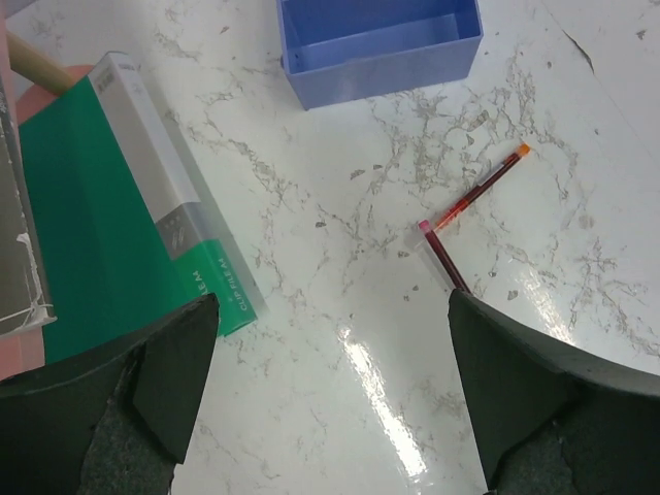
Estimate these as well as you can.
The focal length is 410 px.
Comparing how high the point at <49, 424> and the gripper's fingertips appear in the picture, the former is lower.
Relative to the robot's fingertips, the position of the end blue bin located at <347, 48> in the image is higher.
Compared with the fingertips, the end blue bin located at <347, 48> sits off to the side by 1.4 cm to the right.
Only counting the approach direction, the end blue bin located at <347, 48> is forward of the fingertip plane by 34.6 cm.
